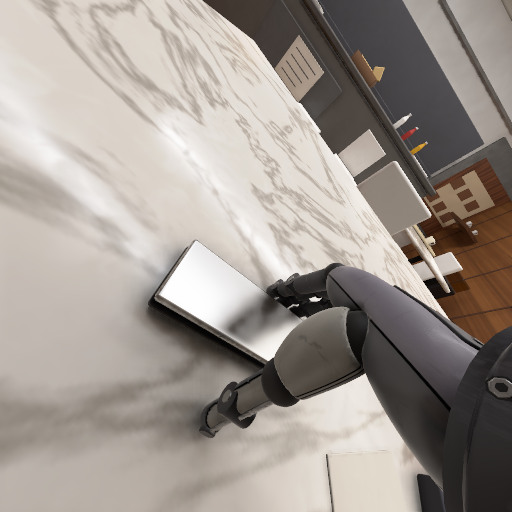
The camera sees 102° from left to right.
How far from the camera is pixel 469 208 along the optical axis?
400.5cm

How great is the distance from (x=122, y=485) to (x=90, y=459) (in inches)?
0.66

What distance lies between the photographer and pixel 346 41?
2.833m

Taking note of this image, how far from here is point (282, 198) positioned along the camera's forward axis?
303 millimetres

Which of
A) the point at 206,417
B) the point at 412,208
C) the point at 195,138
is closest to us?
the point at 206,417

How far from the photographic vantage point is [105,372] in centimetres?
9.3

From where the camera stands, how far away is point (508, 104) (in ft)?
10.488

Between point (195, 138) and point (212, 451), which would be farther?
point (195, 138)

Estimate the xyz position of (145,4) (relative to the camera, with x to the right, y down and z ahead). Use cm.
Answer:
(-15.2, -34.6, 28.4)

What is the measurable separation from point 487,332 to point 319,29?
396.7cm

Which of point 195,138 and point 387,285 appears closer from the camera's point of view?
point 387,285

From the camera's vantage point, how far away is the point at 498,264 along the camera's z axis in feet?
9.647

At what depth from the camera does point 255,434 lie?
0.125m

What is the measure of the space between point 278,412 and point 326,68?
339.3 cm

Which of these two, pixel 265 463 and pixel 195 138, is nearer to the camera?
pixel 265 463

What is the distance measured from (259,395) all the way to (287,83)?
3.470m

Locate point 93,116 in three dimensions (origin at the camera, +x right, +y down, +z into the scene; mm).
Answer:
(-117, -100, 148)

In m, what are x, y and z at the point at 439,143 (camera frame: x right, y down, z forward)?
(2.618, -1.605, 2.945)

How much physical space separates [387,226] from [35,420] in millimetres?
1560

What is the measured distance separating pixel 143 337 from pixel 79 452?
0.045m

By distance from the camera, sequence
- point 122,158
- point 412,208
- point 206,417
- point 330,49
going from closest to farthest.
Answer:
point 206,417
point 122,158
point 412,208
point 330,49

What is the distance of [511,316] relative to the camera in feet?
7.704

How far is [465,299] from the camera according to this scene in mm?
2855
